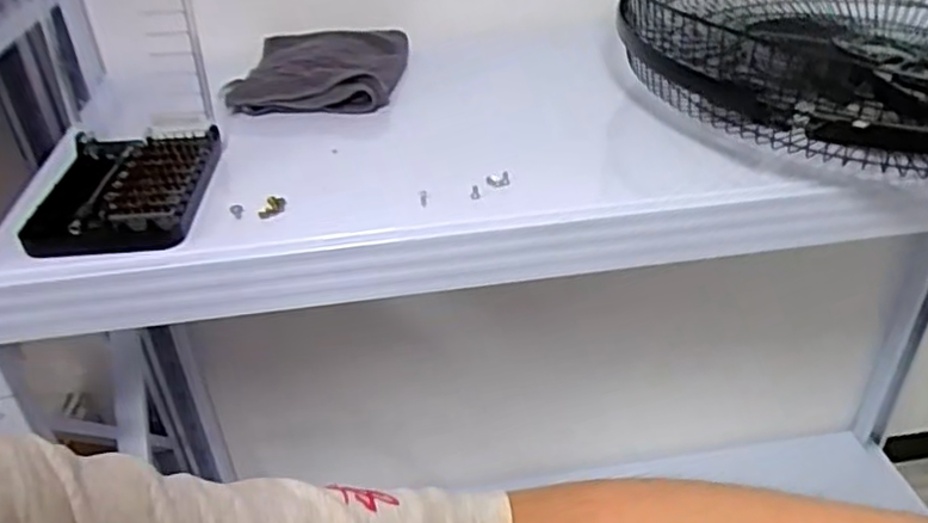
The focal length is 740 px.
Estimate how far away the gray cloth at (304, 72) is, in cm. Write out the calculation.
Edge pixels: (226, 84), (399, 80)
Real span ≈ 18.0 cm
Span in the image = sqrt((399 - 226)^2 + (84 - 80)^2) = 173 px
Depth = focal length * real span / span in the image = 740 * 18.0 / 173 = 77.0 cm
